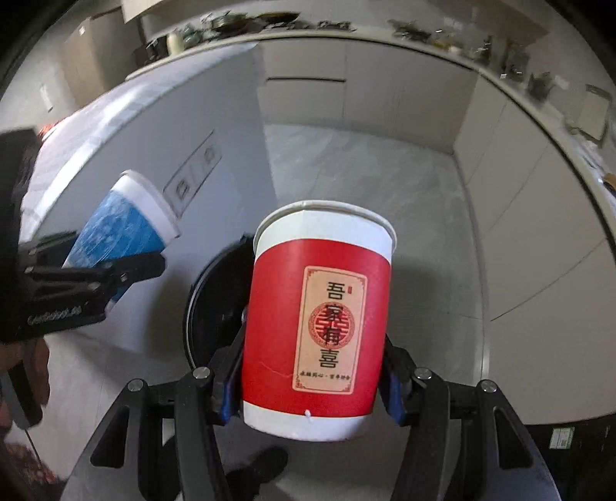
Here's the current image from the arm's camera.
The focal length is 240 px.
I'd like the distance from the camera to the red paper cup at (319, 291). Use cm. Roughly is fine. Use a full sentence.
From the lens, the red paper cup at (319, 291) is about 8 cm away.
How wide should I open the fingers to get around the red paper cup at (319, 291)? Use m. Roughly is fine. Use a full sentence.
A grasp on the red paper cup at (319, 291) requires a jaw opening of about 0.05 m.
